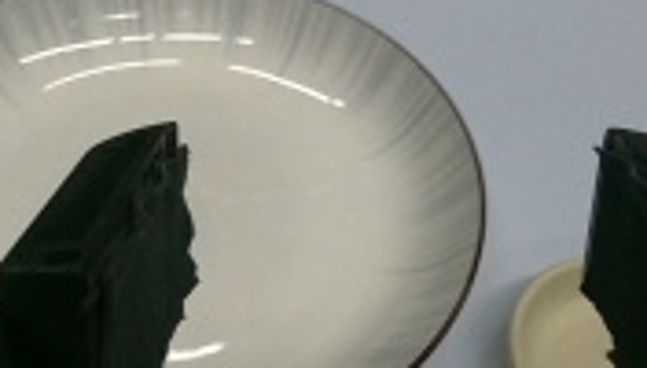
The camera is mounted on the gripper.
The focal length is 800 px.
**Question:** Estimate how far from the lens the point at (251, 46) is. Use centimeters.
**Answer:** 27.7 centimeters.

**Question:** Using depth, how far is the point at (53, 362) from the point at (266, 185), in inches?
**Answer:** 7.0 inches.

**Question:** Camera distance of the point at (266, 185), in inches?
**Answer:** 9.9 inches.

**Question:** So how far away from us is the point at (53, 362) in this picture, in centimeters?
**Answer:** 7.3 centimeters.

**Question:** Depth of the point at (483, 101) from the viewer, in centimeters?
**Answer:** 29.7 centimeters.

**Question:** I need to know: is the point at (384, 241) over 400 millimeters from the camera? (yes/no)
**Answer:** No.

